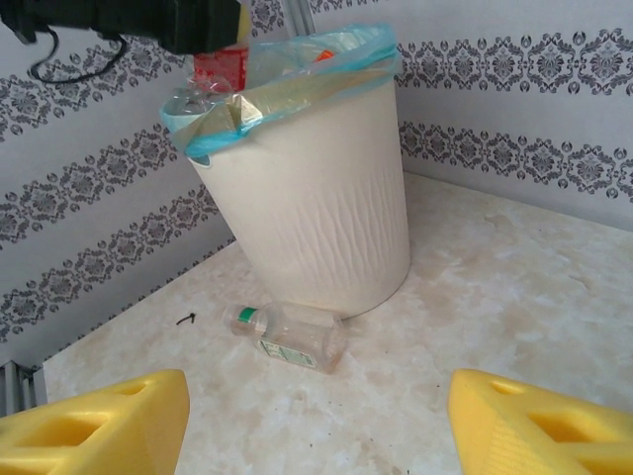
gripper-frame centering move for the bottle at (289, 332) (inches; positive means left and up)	[+1.2, -8.8]
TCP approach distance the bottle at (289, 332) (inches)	11.8
